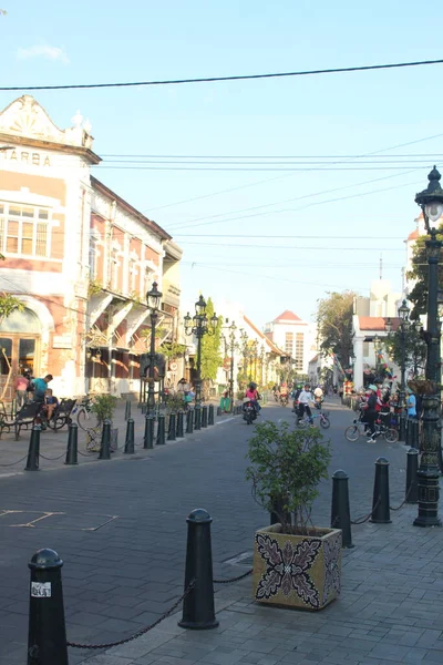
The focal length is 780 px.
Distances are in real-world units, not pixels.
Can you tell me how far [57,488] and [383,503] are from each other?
17.4ft

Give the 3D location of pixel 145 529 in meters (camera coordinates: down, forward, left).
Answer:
(2.36, 9.39, 0.91)

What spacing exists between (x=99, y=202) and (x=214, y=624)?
34.9m

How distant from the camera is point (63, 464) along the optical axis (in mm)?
16000

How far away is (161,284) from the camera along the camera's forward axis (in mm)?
52812

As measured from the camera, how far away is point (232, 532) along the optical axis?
31.1 ft

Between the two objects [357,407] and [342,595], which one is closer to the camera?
[342,595]

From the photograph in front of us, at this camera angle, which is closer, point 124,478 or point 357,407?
point 124,478

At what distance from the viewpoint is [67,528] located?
30.4 ft

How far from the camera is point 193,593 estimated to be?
5578mm

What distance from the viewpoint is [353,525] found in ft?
33.2

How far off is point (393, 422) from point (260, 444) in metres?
23.5

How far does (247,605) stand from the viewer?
6.21 m

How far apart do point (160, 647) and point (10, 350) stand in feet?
98.3

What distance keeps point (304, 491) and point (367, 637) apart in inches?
48.5

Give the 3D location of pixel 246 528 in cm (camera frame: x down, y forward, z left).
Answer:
(245, 980, -31)

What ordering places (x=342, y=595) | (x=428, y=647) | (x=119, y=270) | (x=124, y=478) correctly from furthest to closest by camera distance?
(x=119, y=270), (x=124, y=478), (x=342, y=595), (x=428, y=647)

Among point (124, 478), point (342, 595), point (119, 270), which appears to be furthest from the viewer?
point (119, 270)

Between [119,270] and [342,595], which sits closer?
[342,595]

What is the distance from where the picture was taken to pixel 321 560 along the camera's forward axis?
19.7ft

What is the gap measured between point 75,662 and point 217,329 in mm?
63963

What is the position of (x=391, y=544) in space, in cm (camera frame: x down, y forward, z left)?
(242, 891, -194)

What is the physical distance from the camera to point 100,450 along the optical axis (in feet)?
58.4
